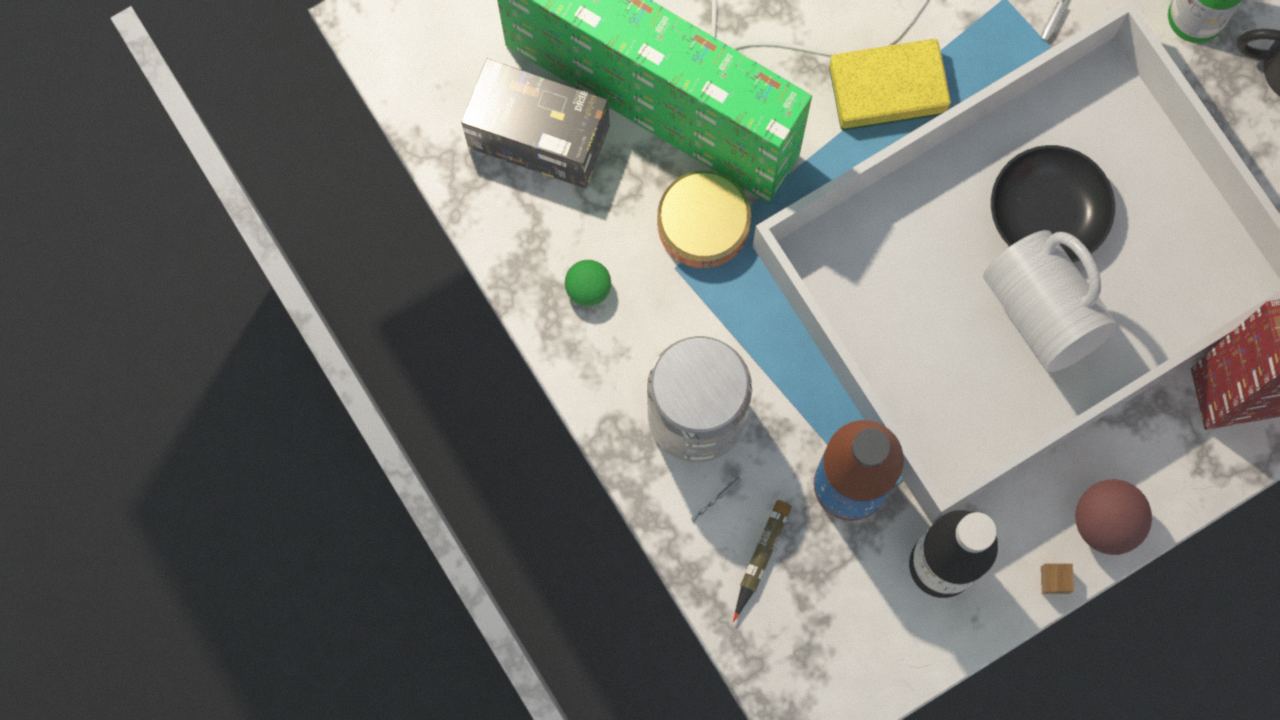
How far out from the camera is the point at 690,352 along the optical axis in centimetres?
199.6

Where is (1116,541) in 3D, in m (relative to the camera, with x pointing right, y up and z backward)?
(0.415, -0.158, -2.053)

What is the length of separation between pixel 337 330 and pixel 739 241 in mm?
915

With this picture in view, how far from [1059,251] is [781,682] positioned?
45.2 cm

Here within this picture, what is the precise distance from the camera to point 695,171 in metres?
2.145

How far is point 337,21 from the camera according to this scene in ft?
7.255

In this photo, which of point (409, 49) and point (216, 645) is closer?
point (409, 49)

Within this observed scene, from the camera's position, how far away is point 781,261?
6.835ft

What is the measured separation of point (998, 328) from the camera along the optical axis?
214.4cm

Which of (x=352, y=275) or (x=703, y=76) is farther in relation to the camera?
(x=352, y=275)

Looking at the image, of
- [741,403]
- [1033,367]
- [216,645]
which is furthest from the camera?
[216,645]

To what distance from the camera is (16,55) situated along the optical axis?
9.810ft

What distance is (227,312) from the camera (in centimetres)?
292.2

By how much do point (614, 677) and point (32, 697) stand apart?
2.291ft

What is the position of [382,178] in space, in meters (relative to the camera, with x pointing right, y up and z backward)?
(-0.323, 0.227, -2.955)

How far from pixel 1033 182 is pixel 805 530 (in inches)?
15.15

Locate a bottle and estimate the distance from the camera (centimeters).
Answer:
(858, 470), 194.3 centimeters

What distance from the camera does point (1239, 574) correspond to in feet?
9.349
